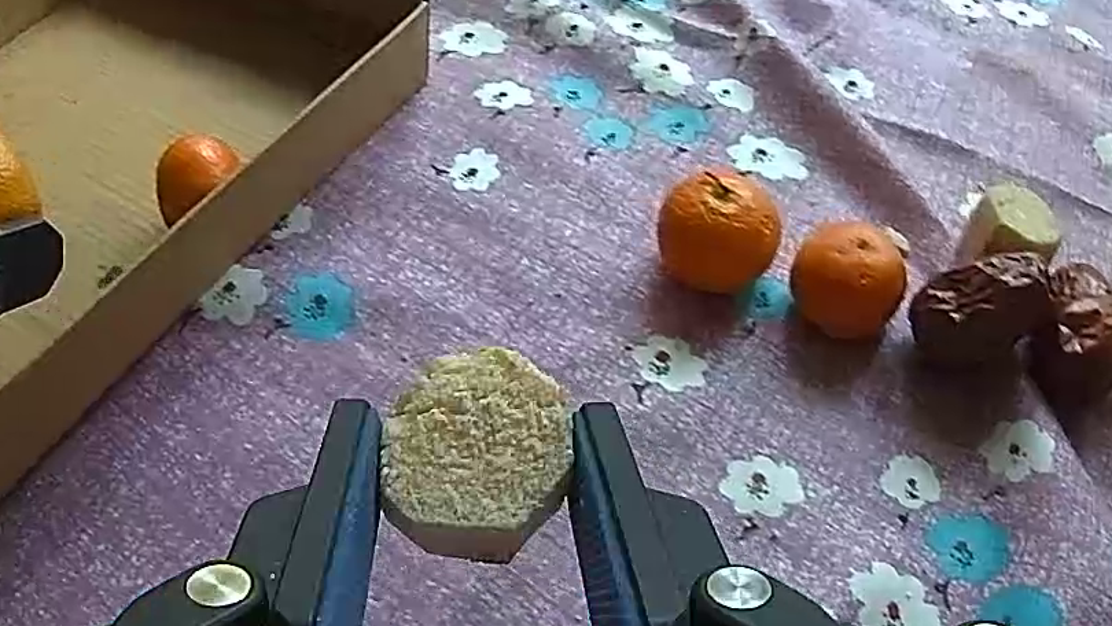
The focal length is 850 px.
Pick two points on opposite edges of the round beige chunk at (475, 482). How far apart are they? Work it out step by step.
Physical size ~ 3.1 cm
Edge pixels: (475, 350), (475, 559)
Size in pixels = 559 - 350 = 209 px
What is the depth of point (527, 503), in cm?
11.0
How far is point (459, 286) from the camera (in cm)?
25.2
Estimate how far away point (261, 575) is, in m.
0.079
